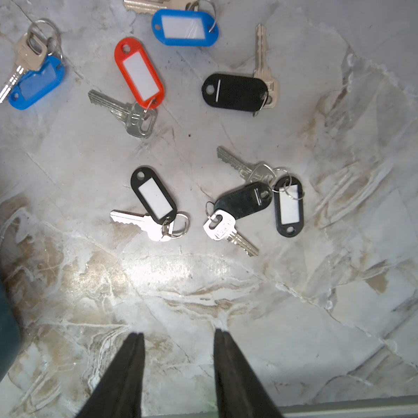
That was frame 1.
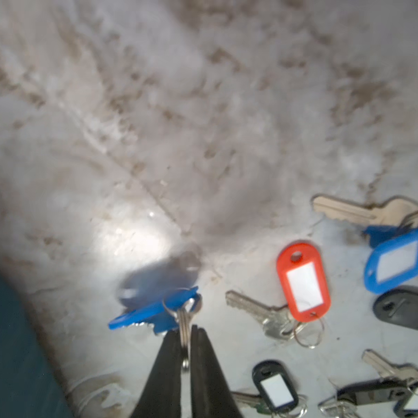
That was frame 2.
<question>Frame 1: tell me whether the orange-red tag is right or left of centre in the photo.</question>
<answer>left</answer>
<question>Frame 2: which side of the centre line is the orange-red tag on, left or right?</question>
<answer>right</answer>
